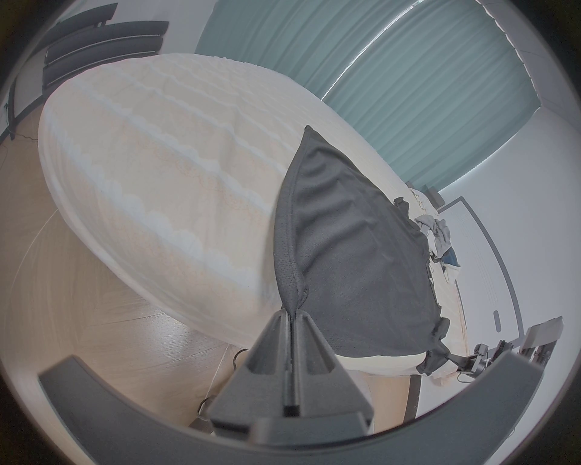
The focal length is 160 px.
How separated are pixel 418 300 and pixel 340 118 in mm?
1109

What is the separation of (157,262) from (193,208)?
0.177 feet

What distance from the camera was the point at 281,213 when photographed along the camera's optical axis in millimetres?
153

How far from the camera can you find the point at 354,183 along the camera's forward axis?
29.9cm

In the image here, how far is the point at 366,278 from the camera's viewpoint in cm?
19.9

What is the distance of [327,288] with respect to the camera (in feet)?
0.512

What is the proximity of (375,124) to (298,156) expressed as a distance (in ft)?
5.297

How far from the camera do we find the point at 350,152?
487 millimetres

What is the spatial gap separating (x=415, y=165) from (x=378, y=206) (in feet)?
5.673

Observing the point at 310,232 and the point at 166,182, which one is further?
the point at 310,232

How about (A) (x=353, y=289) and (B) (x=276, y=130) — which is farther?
(B) (x=276, y=130)

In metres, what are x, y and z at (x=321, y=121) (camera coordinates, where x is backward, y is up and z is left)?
(-0.497, 0.408, -0.119)

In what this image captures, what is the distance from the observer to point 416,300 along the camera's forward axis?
0.271m

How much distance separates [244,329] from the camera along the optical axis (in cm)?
13.1

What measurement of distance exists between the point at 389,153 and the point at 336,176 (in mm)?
1677

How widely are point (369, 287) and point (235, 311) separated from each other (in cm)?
17.4

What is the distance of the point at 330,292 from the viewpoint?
0.511ft

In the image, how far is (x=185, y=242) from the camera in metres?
0.108

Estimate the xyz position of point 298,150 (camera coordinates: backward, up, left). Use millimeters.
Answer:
(-253, 142, -16)

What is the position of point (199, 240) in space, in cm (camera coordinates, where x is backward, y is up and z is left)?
(-11.3, -0.6, 7.0)

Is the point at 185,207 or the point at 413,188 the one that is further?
the point at 413,188

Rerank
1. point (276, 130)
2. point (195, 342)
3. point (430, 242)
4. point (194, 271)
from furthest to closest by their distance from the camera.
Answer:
point (430, 242)
point (195, 342)
point (276, 130)
point (194, 271)

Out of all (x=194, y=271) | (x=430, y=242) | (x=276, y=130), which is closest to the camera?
(x=194, y=271)
